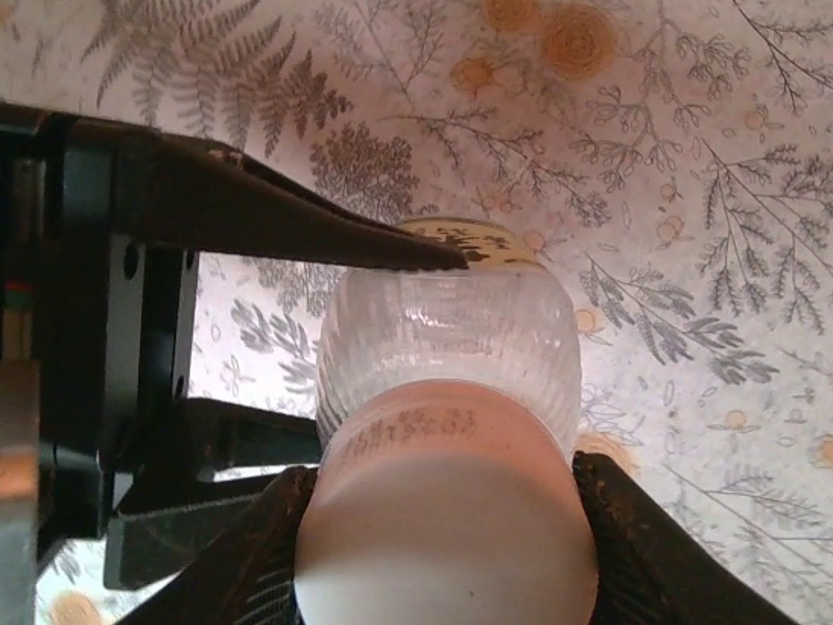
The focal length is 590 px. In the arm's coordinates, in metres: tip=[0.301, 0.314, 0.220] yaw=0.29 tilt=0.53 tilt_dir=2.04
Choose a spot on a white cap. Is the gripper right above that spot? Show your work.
White cap: pixel (444, 540)
Where the gripper would land: (440, 489)
Gap right in the picture ≈ 0.003 m
Gap up in the picture ≈ 0.000 m
Picture right, in the arm's axes = (cos(yaw), sin(yaw)) = (cos(0.29), sin(0.29)) = (0.958, 0.286)
Picture up, in the arm's axes = (-sin(yaw), cos(yaw)) = (-0.286, 0.958)
Move = gap right × picture right + gap up × picture up = 0.003 × (0.958, 0.286) + 0.000 × (-0.286, 0.958) = (0.003, 0.001) m
Goal = tip + move = (0.301, 0.314) + (0.003, 0.001) = (0.304, 0.315) m
Length of the move = √(0.003² + 0.001²) = 0.003 m
Lined up (within 0.02 m)? 0.003 < 0.02, so yes
